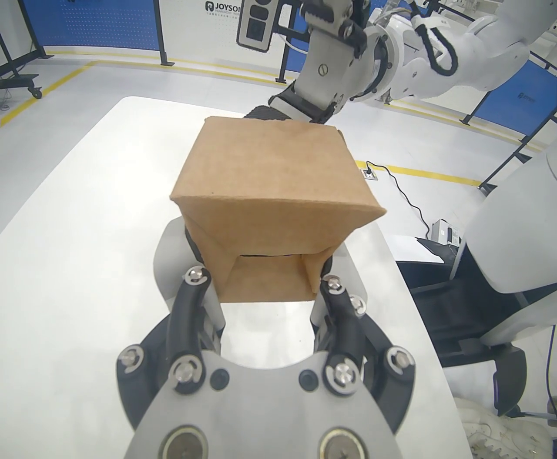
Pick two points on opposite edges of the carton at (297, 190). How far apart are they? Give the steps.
True size ≈ 8.1 cm
Edges: (193, 240), (355, 163)
Apparent size = √((355 − 193)² + (240 − 163)²) = 179 px
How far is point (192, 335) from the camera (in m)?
0.069
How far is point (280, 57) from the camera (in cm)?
238.8
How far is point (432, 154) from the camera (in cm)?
203.5
